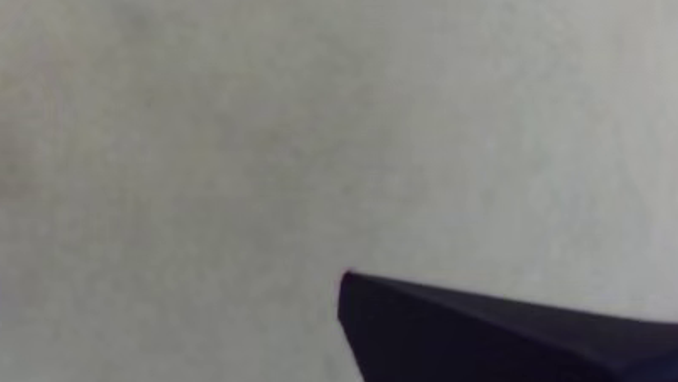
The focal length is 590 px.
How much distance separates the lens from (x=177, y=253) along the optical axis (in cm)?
15.5

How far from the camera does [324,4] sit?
163mm

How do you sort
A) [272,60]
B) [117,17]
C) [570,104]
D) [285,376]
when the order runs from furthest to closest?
[570,104] → [285,376] → [272,60] → [117,17]

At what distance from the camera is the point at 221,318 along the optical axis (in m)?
0.165

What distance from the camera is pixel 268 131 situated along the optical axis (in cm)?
16.1

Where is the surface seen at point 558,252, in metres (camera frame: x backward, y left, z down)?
(-0.234, -0.094, 0.026)

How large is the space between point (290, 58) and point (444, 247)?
0.085 metres

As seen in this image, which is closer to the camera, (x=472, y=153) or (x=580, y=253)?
(x=472, y=153)

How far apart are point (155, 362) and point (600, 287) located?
203mm

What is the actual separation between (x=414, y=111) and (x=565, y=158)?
8.1 cm

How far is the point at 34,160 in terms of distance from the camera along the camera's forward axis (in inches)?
5.19

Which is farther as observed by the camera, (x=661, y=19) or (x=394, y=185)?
(x=661, y=19)

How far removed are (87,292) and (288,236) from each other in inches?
2.35

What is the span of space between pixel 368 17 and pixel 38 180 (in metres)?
0.105

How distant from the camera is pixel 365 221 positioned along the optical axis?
0.182m

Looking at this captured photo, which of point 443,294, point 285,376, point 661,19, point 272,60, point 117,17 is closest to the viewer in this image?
point 443,294

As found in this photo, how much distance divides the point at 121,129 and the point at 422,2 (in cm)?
10.2

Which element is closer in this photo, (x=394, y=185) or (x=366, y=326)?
(x=366, y=326)

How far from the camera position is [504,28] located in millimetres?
199

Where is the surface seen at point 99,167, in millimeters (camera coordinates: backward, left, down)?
(-140, 61, -6)

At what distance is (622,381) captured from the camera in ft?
0.170

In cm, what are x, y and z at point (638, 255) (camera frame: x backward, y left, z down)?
(-27.0, -15.5, 3.4)

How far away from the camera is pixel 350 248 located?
18.2 cm
